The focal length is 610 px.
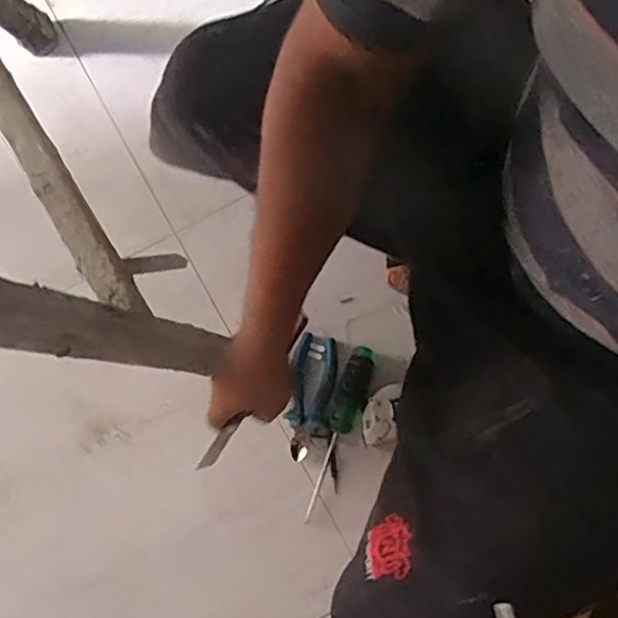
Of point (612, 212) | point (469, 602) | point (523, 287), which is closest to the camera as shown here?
point (612, 212)

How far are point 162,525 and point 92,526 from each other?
84 millimetres

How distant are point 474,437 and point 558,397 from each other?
71 mm

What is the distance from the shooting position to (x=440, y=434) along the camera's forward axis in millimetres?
498

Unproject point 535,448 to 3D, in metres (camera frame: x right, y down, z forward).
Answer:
(0.174, 0.108, 0.466)

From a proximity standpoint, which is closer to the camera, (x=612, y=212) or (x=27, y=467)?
(x=612, y=212)

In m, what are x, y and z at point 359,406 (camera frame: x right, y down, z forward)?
(0.061, 0.116, 0.723)

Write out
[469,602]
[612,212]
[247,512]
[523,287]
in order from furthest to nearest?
[247,512], [523,287], [469,602], [612,212]

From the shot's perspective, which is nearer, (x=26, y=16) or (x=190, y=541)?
(x=190, y=541)

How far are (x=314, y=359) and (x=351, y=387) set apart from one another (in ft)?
0.190

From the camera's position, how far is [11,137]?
581 millimetres

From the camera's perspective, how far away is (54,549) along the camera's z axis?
721 mm

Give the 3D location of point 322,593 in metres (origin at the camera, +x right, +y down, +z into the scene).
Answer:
(0.016, 0.322, 0.681)

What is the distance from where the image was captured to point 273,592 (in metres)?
0.701

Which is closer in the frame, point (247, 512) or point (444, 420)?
point (444, 420)

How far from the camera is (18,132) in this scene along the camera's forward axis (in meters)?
0.586

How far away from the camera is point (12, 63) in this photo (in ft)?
2.794

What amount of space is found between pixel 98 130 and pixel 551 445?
0.711 metres

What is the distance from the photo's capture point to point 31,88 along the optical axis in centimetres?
86.0

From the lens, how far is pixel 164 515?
0.737m

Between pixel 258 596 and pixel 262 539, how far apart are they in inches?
2.52

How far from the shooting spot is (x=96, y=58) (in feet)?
2.842

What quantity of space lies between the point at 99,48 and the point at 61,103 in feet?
0.307
